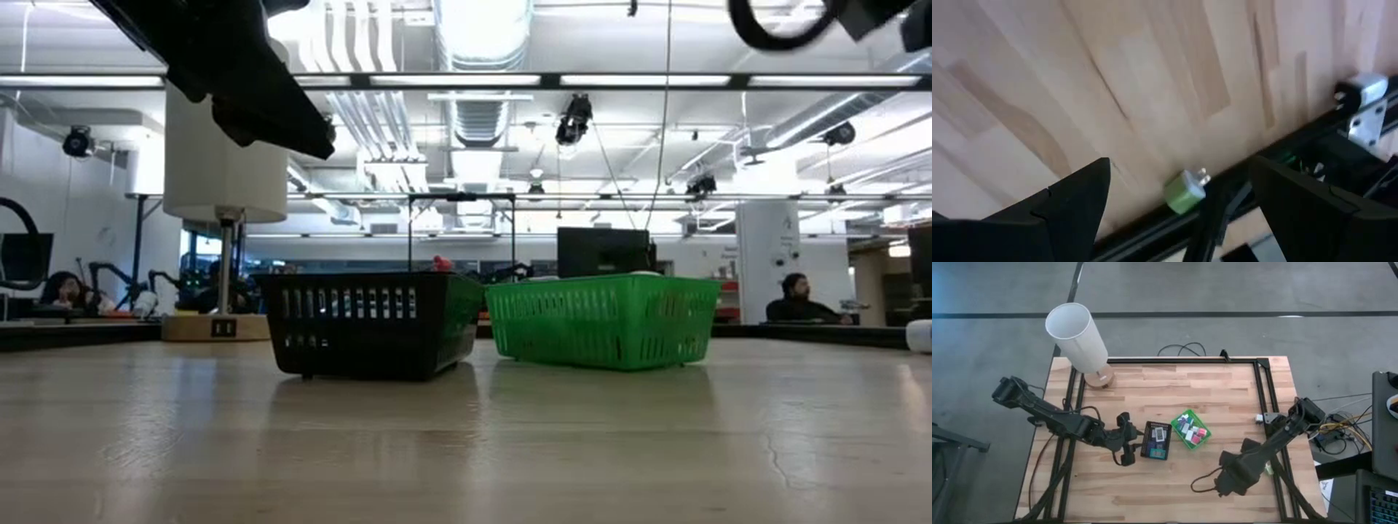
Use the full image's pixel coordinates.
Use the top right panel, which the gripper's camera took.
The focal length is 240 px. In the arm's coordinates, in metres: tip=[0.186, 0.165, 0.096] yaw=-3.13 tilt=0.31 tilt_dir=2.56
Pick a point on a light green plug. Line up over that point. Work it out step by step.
Light green plug: at (1185, 188)
Where the gripper would land: (1144, 88)
Gap right in the image ≈ 0.036 m
Gap up in the image ≈ -0.104 m
Image right, in the arm's axes = (cos(yaw), sin(yaw)) = (cos(-3.13), sin(-3.13)) = (-1.000, -0.012)
Image up, in the arm's axes = (-sin(yaw), cos(yaw)) = (0.012, -1.000)
Move = gap right * image right + gap up * image up = 0.036 * (-1.000, -0.012) + (-0.104) * (0.012, -1.000) = (-0.037, 0.104) m
Goal = tip + move = (0.186, 0.165) + (-0.037, 0.104) = (0.149, 0.269) m
Length of the move = sqrt((-0.037)^2 + 0.104^2) = 0.110 m
Lined up to begin with (within 0.02 m)? 0.110 >= 0.02, so no
